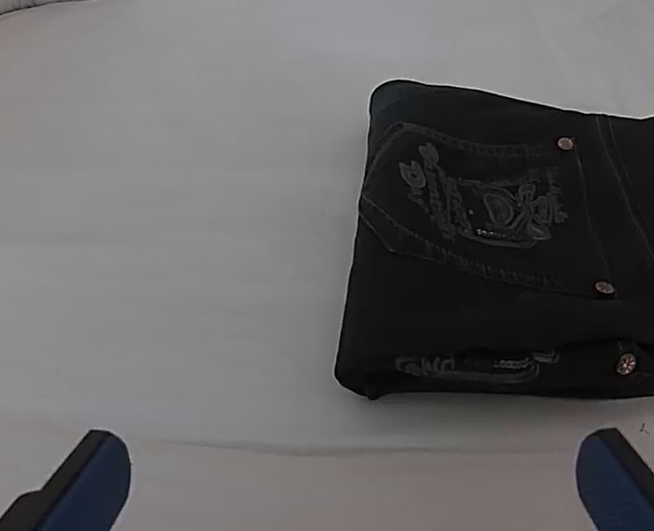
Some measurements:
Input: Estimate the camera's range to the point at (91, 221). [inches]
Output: Roughly 14.0 inches from the viewpoint.
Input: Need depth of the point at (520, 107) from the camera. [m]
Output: About 0.341 metres from the camera.
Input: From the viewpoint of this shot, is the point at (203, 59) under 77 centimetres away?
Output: yes
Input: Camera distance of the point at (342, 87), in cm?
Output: 46.0 centimetres or so.
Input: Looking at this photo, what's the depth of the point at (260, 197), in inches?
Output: Looks like 14.0 inches.
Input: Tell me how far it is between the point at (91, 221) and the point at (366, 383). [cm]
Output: Roughly 23.7 centimetres in a straight line.
